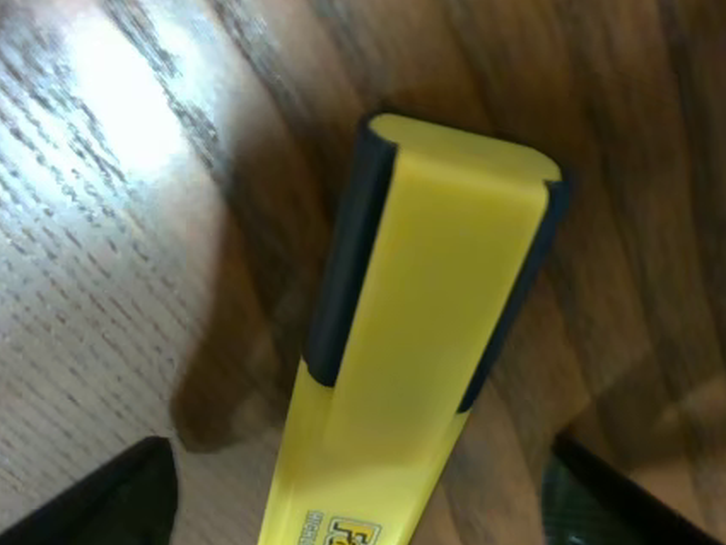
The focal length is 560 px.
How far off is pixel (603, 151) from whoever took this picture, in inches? 2.6 inches
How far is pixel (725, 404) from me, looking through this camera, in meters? 0.087 meters
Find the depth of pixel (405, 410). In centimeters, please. 7.1 centimeters
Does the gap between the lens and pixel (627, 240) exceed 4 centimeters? Yes
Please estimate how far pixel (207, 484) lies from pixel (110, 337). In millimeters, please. 37 millimeters
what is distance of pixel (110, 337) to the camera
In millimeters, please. 87 millimeters
